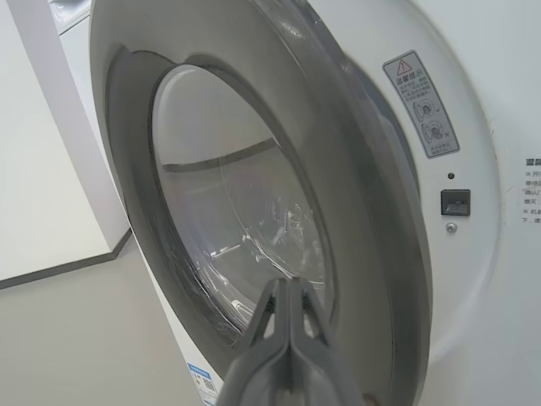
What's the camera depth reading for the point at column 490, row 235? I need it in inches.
11.2
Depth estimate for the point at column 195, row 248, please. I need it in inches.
20.3
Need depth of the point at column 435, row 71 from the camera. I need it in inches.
10.7
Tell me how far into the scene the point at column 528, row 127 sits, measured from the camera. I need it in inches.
9.3
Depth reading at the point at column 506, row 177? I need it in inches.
10.0
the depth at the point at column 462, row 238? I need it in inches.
11.9
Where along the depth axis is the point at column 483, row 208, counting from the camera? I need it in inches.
11.2
